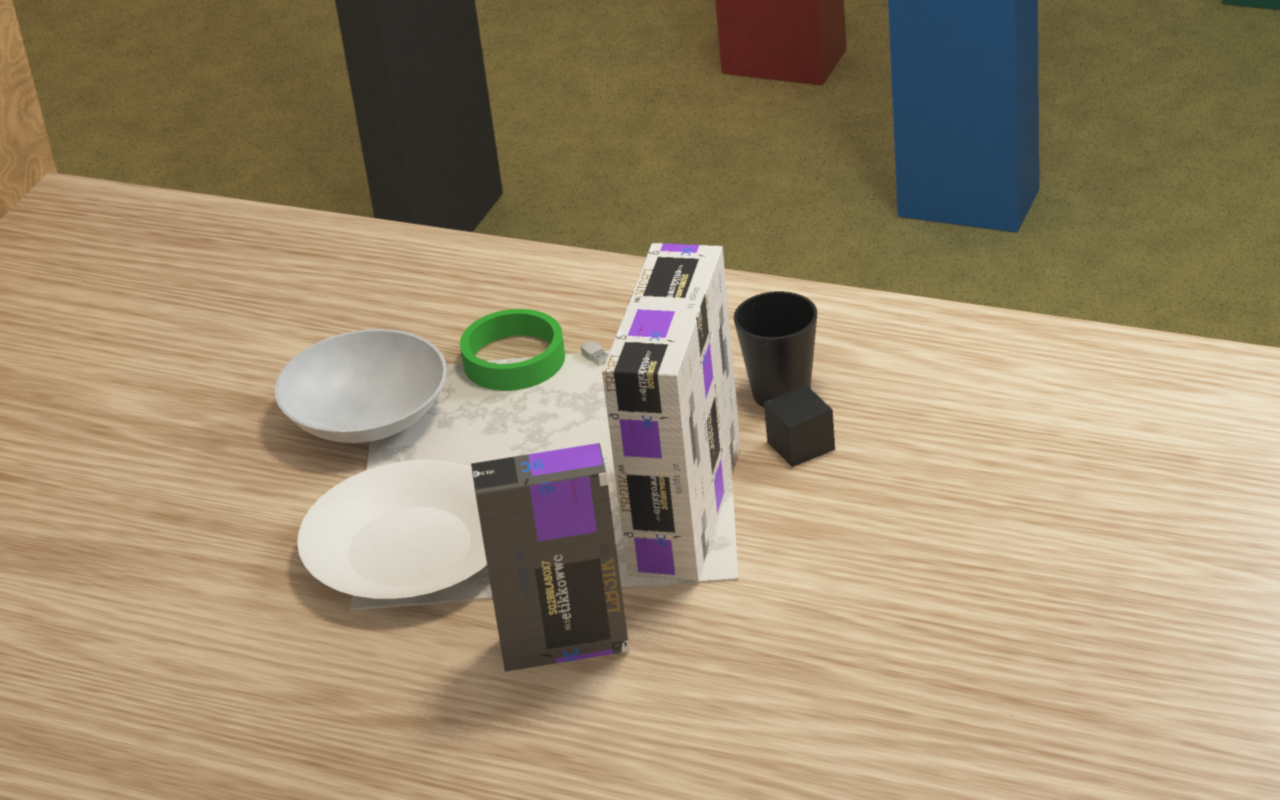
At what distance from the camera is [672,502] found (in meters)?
2.09

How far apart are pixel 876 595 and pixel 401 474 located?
1.373ft

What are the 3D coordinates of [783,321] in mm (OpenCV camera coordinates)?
(123, -67, 2315)

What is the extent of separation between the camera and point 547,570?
6.621 feet

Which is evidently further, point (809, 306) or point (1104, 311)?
point (1104, 311)

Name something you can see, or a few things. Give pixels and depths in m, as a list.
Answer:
- USB stick [594, 352]: 2.384 m

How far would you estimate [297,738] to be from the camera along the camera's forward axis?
2.03m

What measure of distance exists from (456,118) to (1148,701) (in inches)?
91.95

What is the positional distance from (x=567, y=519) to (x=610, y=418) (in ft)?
0.33

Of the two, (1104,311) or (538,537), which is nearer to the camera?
(538,537)

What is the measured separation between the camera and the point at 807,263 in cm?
409.3

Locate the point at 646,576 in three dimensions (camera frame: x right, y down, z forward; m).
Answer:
(0.005, 0.139, 2.141)

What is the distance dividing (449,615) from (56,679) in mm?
310

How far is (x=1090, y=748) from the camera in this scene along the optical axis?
76.62 inches

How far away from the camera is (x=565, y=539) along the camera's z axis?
6.573 feet

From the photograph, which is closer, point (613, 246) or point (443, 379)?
point (443, 379)

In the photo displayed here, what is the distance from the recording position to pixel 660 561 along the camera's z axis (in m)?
2.13

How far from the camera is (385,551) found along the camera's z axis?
219.2 cm
